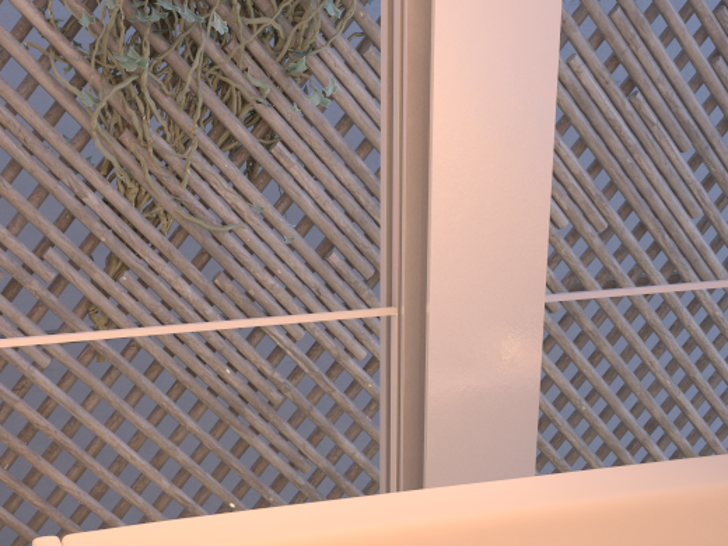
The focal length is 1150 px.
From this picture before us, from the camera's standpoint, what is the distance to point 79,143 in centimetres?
286

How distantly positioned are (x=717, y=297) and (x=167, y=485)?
9.72 ft

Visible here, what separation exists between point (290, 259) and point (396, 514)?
200cm

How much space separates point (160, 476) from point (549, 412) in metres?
1.17

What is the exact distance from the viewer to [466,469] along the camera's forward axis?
4.82 ft

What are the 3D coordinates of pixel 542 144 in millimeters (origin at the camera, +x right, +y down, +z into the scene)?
(199, -130, 1468)

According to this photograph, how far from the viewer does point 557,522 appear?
3.58 feet

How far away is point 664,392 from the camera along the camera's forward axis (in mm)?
5104

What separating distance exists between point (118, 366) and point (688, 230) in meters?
1.70

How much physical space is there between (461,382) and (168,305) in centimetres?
164

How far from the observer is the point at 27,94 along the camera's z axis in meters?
2.81

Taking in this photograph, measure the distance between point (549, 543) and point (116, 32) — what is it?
210cm

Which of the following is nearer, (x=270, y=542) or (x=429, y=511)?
(x=270, y=542)

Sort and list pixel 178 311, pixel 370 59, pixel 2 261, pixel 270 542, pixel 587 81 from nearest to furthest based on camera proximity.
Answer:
1. pixel 270 542
2. pixel 2 261
3. pixel 178 311
4. pixel 370 59
5. pixel 587 81

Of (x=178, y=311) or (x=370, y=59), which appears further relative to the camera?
(x=370, y=59)

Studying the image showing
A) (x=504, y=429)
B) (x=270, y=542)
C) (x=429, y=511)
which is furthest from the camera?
(x=504, y=429)

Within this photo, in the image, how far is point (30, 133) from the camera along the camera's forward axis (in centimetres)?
276

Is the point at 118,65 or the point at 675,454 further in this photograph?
the point at 675,454

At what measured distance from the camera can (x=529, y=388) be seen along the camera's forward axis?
1.49 meters

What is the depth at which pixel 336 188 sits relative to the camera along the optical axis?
10.2 ft

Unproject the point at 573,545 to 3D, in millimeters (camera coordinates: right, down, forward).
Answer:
(200, 248, 1090)

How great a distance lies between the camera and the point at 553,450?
11.4 ft

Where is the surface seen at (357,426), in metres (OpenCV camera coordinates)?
(-0.01, 0.41, 3.24)
